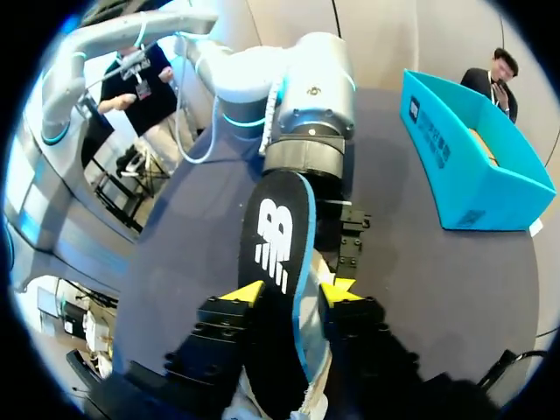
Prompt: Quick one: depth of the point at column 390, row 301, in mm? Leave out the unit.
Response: 191

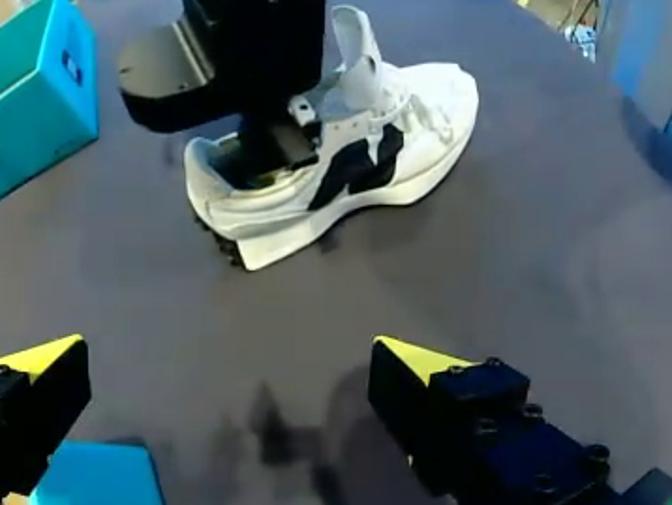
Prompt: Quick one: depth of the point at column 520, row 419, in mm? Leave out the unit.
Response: 70

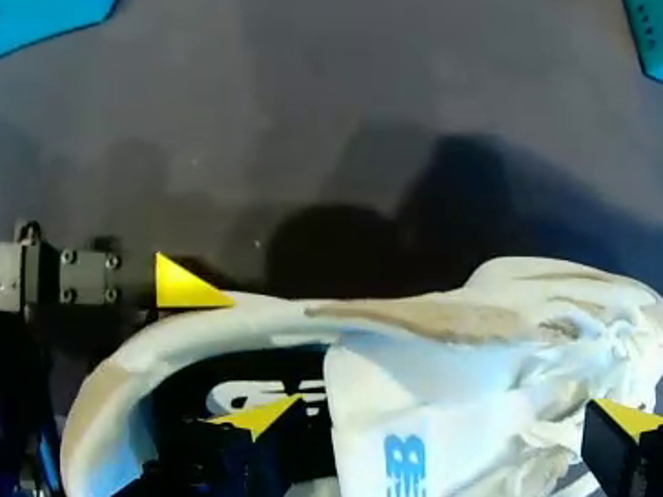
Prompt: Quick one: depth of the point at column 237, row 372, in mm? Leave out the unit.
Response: 147

